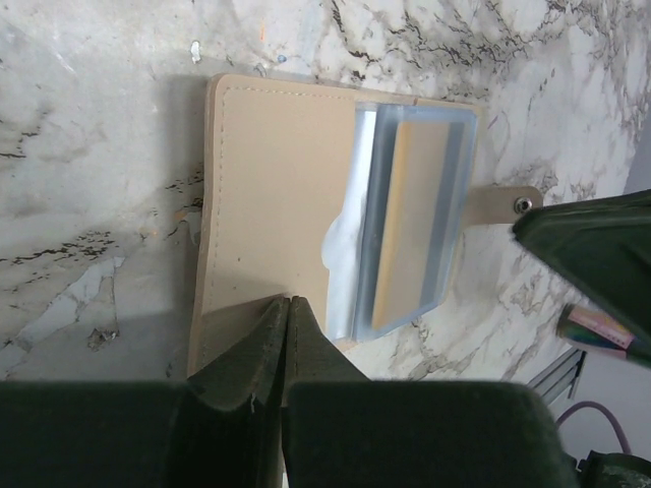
Query: How far is it from the surface at (x=137, y=163) over to the surface at (x=342, y=336)?
Result: 0.111m
Query: depth of the surface at (x=137, y=163)
Result: 0.103m
Query: Tell me the distance from the camera to the surface at (x=362, y=54).
Result: 0.151m
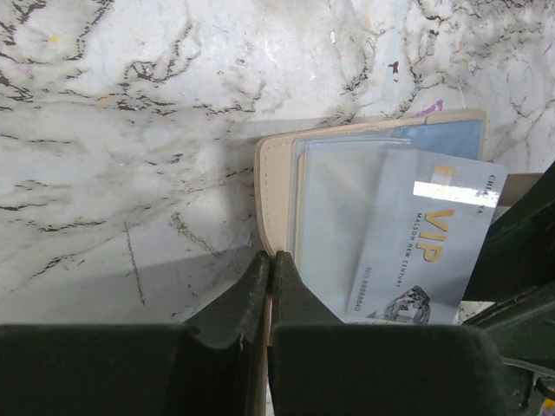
Query: How far is it from the surface at (x=496, y=22) over to the surface at (x=67, y=314)?
Result: 0.249m
Query: depth of the surface at (x=496, y=22)
Result: 0.204m
Query: Tell me the distance from the camera to the surface at (x=473, y=288).
Result: 0.187m
